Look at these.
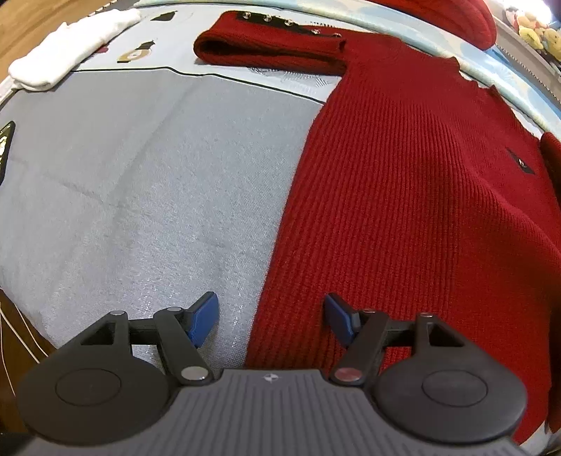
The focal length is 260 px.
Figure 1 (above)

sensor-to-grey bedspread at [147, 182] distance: 214 mm
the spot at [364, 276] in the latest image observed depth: 176 mm
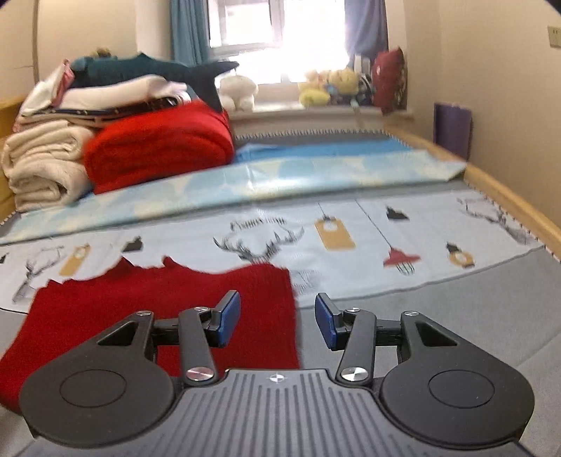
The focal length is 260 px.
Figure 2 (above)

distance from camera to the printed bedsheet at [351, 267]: 433 mm
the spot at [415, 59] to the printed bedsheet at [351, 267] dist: 1342 mm
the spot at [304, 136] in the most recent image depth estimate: 1219 mm
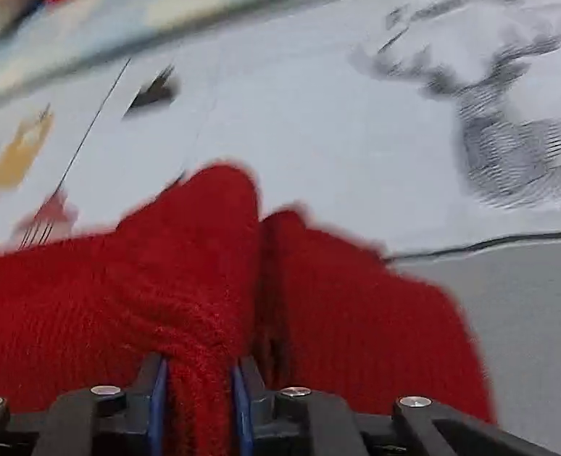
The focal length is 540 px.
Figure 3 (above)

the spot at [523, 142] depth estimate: 322 mm
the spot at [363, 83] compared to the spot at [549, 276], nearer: the spot at [549, 276]
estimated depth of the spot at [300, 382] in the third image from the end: 58 mm
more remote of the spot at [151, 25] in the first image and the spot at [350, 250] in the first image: the spot at [151, 25] in the first image
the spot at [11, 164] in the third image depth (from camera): 548 mm
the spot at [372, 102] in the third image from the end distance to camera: 251 mm
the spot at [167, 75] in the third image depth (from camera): 539 mm
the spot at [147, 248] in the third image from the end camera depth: 189 mm
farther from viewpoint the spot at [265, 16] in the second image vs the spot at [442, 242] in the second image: the spot at [265, 16] in the second image
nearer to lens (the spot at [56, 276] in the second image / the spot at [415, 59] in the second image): the spot at [56, 276] in the second image
